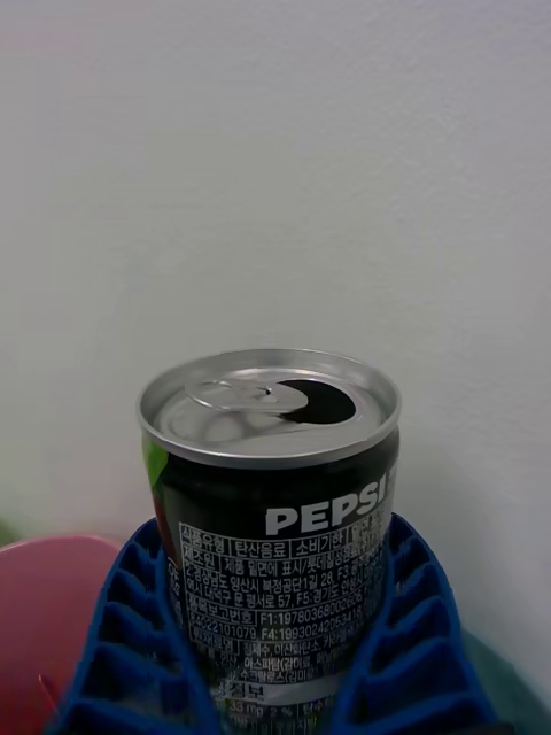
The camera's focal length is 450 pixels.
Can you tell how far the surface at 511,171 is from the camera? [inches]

The camera is 5.6 inches from the surface at 511,171.

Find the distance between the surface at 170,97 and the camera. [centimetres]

17.6 centimetres or so.

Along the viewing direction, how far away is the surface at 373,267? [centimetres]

It's roughly 16.9 centimetres from the lens.

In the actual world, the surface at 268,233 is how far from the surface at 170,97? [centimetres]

I'd say 6.6 centimetres.

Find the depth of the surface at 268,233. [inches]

Estimated at 7.1 inches.

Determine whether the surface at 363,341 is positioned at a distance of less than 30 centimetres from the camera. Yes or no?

Yes

